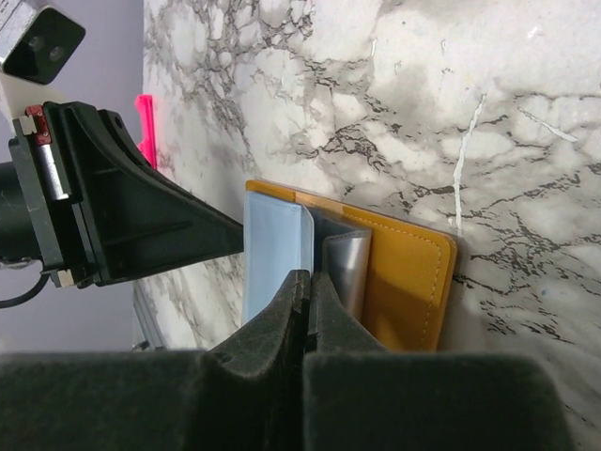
camera to the point at x=359, y=204 longer than camera to the point at x=267, y=149?

No

camera to the point at x=520, y=32 distance pls
[cm]

10.4 cm

How far does the point at x=187, y=316 lie from the point of view of this shot? [cm]

41.4 cm

Is the distance from the camera to the point at x=121, y=123 smaller than the distance from the camera to the point at x=141, y=44?

Yes

From the camera, how far is the point at x=593, y=188? [cm]

9.0 cm

Can you estimate how far the point at x=141, y=44 is from the point at x=593, y=188? [cm]

60.9 cm

